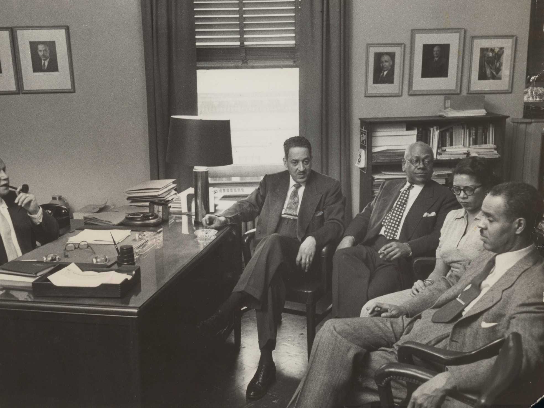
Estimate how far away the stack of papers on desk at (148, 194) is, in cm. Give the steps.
Endpoints: (125, 195), (176, 188)
Real size ≈ 33.5 cm
Size in pixels = √((176 - 125)² + (195 - 188)²) = 51 px
Focal length ≈ 510 px
Depth = focal length · real size / size in pixels = 510 · 33.5 / 51 = 335.0 cm
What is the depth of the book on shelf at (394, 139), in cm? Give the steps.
Endpoints: (371, 139), (416, 137)
Real size ≈ 36.2 cm
Size in pixels = √((416 - 371)² + (139 - 137)²) = 45 px
Depth = focal length · real size / size in pixels = 510 · 36.2 / 45 = 410.3 cm
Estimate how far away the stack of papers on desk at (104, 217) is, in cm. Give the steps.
Endpoints: (83, 219), (125, 217)
Real size ≈ 26.7 cm
Size in pixels = √((125 - 83)² + (219 - 217)²) = 42 px
Depth = focal length · real size / size in pixels = 510 · 26.7 / 42 = 324.2 cm
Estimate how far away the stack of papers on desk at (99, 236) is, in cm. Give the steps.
Endpoints: (69, 237), (125, 238)
Real size ≈ 30.6 cm
Size in pixels = √((125 - 69)² + (238 - 237)²) = 56 px
Depth = focal length · real size / size in pixels = 510 · 30.6 / 56 = 278.7 cm
